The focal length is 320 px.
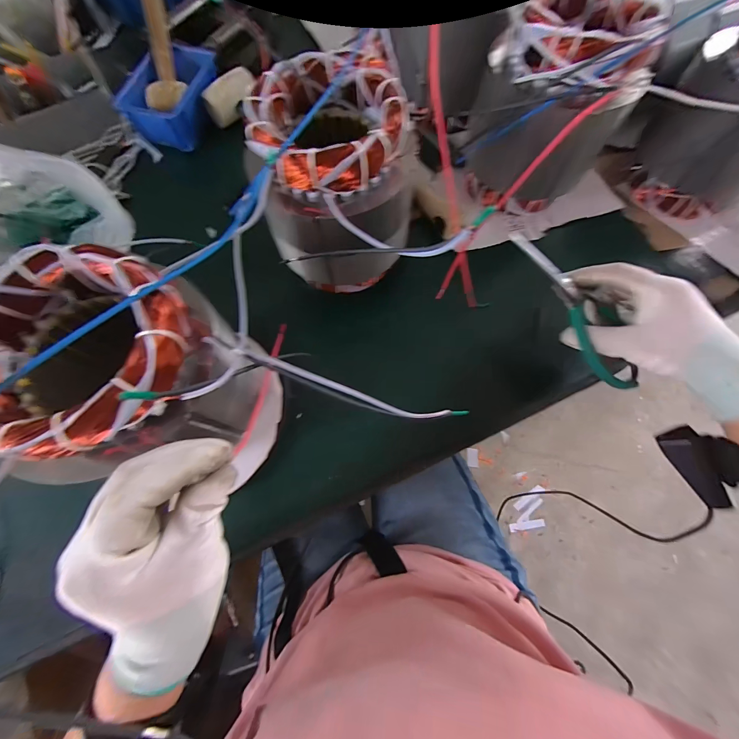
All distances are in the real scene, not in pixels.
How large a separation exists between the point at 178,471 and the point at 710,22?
758 mm

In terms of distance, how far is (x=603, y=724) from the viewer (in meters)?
0.171

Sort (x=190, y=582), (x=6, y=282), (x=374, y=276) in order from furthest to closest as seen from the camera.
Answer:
(x=374, y=276) > (x=6, y=282) > (x=190, y=582)

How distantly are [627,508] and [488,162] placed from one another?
114.6 centimetres

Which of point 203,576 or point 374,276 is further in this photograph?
point 374,276

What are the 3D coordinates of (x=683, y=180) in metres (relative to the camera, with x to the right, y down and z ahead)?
(0.397, -0.239, 0.404)

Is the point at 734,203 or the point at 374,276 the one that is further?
the point at 734,203

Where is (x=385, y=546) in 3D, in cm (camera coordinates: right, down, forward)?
(2.2, 23.8, 42.8)

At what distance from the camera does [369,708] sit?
202mm

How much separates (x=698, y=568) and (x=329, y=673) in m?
1.266

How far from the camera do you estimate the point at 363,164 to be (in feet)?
0.809

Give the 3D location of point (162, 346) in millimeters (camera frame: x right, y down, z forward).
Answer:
(-120, -13, 185)

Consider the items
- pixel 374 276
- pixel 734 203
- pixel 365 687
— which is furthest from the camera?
pixel 734 203

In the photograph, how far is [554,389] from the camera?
0.369 m

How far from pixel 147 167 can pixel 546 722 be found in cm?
71.0

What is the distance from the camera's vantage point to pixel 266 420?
33.5 centimetres

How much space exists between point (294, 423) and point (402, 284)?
0.709 ft

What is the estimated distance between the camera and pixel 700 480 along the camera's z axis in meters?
0.280

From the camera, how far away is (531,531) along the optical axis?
1.006 meters

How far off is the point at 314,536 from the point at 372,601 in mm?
182

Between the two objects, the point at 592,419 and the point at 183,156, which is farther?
the point at 592,419

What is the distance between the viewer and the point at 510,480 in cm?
103.7

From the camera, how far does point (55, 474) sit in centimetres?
21.1
